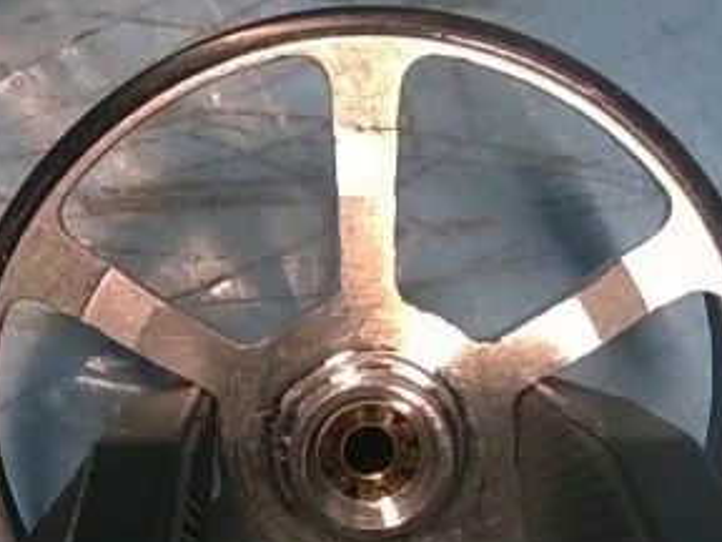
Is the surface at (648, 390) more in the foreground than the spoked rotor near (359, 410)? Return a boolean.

False

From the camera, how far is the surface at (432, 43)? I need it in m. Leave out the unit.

0.102

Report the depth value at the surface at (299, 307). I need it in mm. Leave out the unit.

124

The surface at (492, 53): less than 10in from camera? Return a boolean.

True

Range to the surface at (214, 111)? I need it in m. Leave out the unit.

0.128

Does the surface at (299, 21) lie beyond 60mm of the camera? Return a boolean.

True

